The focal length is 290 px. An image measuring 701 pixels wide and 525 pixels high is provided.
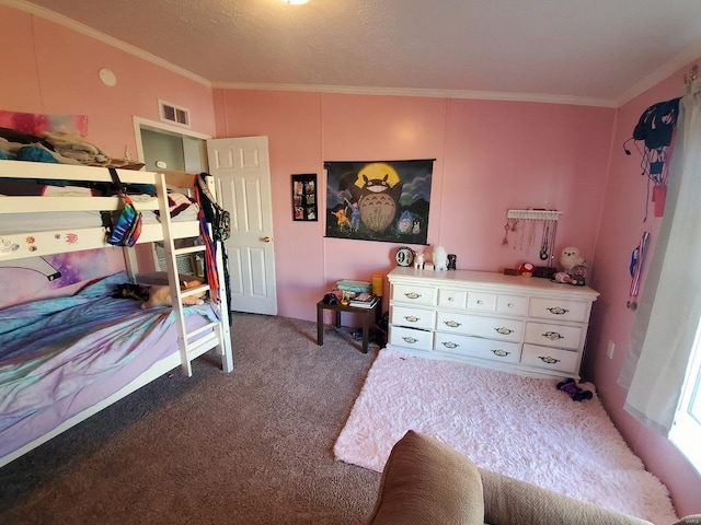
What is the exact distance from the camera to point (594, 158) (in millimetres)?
2400

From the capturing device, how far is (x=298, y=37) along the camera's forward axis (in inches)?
78.7

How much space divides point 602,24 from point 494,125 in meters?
1.14

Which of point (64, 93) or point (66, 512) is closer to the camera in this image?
point (66, 512)

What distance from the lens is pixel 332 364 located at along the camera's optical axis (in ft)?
8.51

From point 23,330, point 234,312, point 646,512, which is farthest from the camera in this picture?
point 234,312

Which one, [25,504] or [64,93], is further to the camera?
[64,93]

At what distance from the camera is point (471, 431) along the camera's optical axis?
1.83m

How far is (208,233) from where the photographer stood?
217 cm

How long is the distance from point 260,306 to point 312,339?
3.16ft

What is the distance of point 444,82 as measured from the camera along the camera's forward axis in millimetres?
2447

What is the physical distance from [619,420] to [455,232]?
1803 millimetres

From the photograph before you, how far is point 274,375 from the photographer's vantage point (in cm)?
241

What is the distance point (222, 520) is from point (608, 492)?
1890 mm

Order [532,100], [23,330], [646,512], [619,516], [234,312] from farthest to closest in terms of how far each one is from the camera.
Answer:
1. [234,312]
2. [532,100]
3. [23,330]
4. [646,512]
5. [619,516]

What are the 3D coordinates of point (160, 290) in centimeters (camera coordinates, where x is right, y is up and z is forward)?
(-147, -22, 221)

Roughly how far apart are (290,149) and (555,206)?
2684 millimetres

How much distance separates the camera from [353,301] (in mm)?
2867

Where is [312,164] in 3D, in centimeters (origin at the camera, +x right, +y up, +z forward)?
(-42, 108, 313)

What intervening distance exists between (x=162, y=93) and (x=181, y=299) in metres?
2.13

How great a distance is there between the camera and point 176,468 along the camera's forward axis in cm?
157

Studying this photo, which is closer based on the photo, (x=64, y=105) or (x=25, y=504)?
(x=25, y=504)

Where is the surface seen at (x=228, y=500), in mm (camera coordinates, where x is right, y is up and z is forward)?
(-603, -1177, 1409)
